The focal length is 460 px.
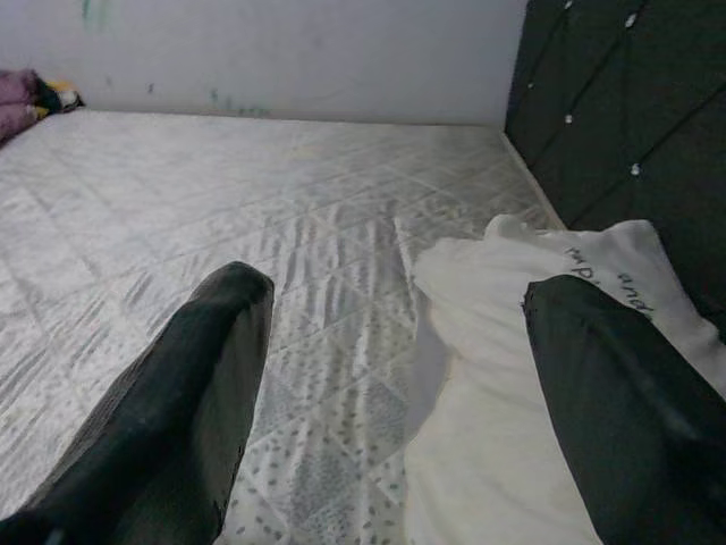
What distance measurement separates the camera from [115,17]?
125.3cm

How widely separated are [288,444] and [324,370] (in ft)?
0.366

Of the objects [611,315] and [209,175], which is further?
[209,175]

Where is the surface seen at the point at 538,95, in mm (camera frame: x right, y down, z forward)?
(400, -395, 1052)

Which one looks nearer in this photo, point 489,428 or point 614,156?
point 489,428

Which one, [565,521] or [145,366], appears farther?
[565,521]

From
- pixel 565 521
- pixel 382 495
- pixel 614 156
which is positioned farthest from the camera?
pixel 614 156

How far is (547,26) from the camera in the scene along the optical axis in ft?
3.321

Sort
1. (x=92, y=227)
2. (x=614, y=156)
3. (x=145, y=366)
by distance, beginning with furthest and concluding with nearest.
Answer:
(x=92, y=227)
(x=614, y=156)
(x=145, y=366)

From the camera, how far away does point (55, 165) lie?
3.496 ft

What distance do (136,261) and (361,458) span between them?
1.672 ft

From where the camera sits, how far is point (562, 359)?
0.290ft

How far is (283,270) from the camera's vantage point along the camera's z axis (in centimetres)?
75.9

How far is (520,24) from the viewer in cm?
117.5

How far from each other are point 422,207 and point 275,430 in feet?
1.853

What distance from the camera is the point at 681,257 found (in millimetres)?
568

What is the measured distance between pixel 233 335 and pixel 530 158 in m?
1.127

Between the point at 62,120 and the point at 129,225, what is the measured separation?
2.249 feet

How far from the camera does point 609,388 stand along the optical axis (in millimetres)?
72

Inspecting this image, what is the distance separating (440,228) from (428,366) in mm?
445

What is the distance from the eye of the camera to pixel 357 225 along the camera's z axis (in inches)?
34.70

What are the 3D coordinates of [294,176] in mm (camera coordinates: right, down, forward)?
(-155, -208, 1044)

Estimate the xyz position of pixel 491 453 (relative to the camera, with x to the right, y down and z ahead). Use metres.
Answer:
(0.099, 0.142, 0.355)
